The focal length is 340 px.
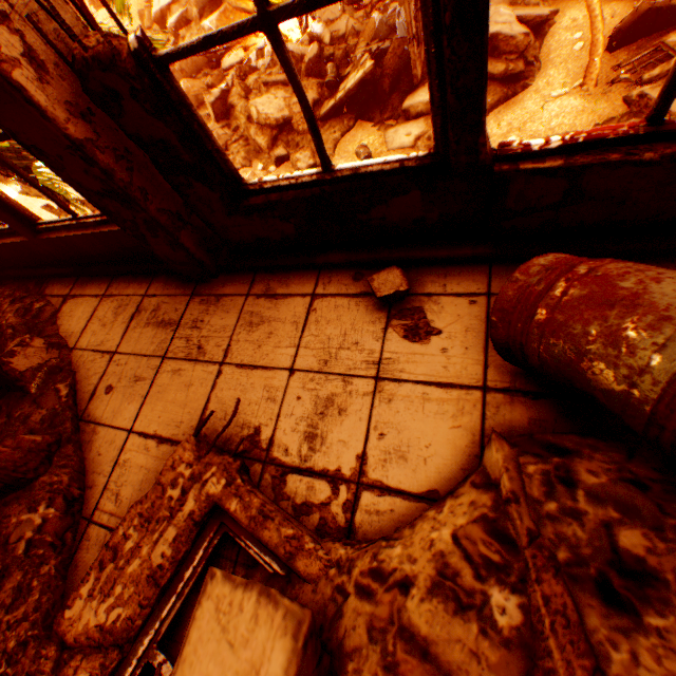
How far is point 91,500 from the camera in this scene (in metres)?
2.19

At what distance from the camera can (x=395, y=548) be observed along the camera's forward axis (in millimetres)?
1360

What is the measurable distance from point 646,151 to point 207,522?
2.63 m

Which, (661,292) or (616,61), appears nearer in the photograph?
(661,292)

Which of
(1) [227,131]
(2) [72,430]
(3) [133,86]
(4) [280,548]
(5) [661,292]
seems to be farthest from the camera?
(1) [227,131]

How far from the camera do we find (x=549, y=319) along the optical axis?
1.22 metres

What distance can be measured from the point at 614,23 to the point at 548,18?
234 centimetres

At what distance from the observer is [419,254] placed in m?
2.11

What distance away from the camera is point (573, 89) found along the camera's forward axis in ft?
38.0

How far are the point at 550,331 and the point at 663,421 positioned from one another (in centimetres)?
41

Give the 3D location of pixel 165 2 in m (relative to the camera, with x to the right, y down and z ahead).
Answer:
(-13.81, -26.82, 27.03)

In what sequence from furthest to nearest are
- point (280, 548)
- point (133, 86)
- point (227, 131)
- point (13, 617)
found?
1. point (227, 131)
2. point (13, 617)
3. point (133, 86)
4. point (280, 548)

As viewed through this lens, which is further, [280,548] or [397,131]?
[397,131]

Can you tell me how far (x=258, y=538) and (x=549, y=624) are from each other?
116 cm

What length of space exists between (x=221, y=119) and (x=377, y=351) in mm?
19501

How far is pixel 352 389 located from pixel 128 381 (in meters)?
1.79

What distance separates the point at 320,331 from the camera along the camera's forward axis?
86.0 inches

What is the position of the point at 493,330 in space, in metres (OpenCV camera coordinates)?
(0.69, -0.04, 1.50)

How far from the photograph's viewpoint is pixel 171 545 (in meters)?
1.70

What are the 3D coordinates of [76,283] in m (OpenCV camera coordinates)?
(-2.69, -0.56, 3.48)

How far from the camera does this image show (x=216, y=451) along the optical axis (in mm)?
1947

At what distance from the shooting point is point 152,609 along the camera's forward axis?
1.62 meters
